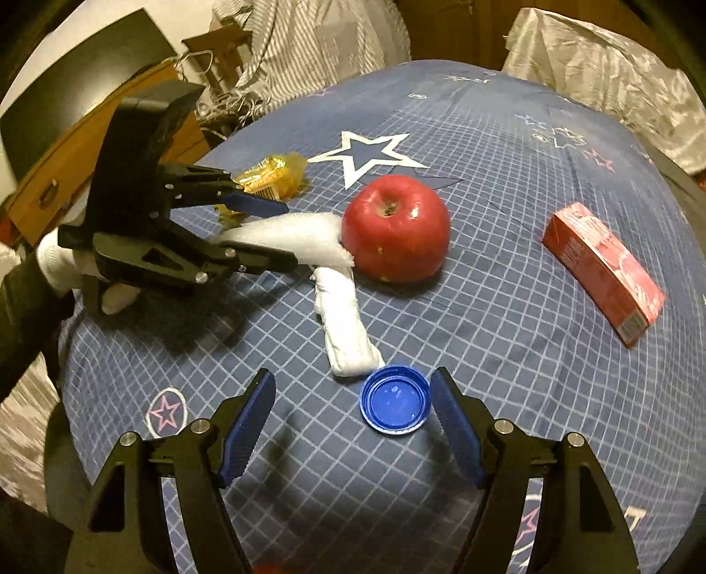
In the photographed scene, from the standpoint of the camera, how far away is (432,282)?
195 millimetres

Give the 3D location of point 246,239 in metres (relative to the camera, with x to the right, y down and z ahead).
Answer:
(-0.076, -0.045, 0.179)

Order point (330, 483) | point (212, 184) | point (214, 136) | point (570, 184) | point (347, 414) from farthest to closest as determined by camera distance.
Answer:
point (214, 136)
point (570, 184)
point (212, 184)
point (347, 414)
point (330, 483)

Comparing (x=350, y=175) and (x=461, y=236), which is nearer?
(x=461, y=236)

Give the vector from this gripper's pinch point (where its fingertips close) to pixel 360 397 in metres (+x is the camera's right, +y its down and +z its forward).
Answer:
(0.003, 0.016, 0.015)

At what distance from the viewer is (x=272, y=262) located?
0.169 meters

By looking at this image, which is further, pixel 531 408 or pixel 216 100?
pixel 216 100

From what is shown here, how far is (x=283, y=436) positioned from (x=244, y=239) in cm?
13.4

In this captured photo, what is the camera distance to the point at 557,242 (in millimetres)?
182

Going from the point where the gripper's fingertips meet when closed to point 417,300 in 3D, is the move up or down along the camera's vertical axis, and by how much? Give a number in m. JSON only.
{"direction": "up", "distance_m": 0.038}

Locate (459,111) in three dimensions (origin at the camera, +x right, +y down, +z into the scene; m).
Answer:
(0.189, -0.342, 0.369)

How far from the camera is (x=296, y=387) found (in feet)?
0.529

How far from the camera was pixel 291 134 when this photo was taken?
1.213ft

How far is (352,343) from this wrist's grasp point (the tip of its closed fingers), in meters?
0.030

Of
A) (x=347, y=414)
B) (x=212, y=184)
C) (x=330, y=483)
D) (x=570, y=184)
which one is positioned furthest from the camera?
(x=570, y=184)

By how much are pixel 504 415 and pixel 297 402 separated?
0.128m

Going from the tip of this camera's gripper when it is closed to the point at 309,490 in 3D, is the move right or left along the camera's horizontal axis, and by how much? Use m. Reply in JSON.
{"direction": "left", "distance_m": 0.026}

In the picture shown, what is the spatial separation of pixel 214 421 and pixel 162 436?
4.99 inches

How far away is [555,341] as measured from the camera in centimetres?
15.5

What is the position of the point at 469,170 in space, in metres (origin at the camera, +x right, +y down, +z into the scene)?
(0.134, -0.153, 0.267)

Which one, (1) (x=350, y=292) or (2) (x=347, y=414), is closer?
(2) (x=347, y=414)

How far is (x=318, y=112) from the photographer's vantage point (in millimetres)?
412

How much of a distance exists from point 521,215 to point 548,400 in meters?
0.178

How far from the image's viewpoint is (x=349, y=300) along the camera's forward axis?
17.4cm

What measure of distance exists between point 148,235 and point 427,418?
0.624ft

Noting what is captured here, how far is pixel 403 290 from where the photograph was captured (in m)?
0.194

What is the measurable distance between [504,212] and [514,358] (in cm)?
15.1
